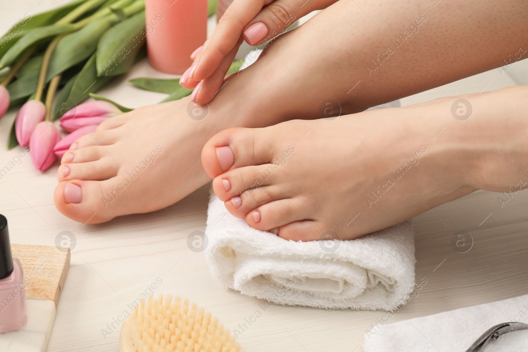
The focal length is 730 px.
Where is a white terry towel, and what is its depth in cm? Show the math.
Location: (311, 265)
Endpoints: (205, 252), (414, 277)
Apparent size = √((414 - 205)² + (277 - 252)²) = 210 px
Physical size ≈ 15.1 cm
Depth = focal length · physical size / apparent size = 730 · 15.1 / 210 = 52.5 cm
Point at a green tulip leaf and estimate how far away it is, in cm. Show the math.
Location: (120, 46)
Endpoints: (100, 76), (144, 11)
Apparent size = √((144 - 100)² + (76 - 11)²) = 78 px
Physical size ≈ 7.7 cm
Depth = focal length · physical size / apparent size = 730 · 7.7 / 78 = 72.1 cm
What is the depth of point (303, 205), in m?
0.542
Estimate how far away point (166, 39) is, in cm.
72.7
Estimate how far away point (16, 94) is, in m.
0.668
